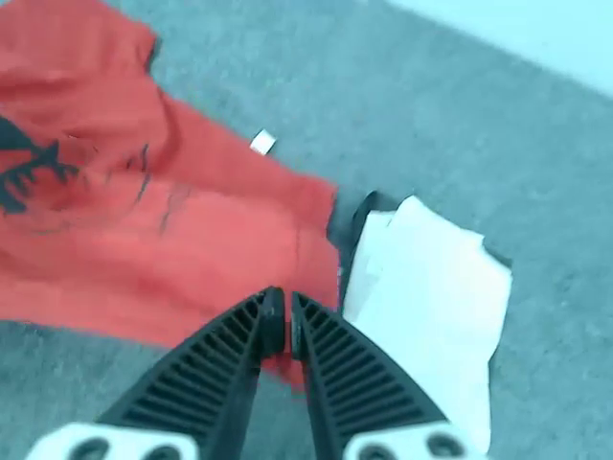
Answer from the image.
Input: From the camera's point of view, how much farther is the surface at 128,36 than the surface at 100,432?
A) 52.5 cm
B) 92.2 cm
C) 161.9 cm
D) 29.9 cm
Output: D
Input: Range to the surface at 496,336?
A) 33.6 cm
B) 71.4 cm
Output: A
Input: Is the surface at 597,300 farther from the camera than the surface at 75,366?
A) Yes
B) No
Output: A
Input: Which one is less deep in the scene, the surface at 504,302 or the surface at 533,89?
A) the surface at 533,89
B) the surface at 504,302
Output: B
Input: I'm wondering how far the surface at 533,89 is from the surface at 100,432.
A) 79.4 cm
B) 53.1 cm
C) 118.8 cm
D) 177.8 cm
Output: B
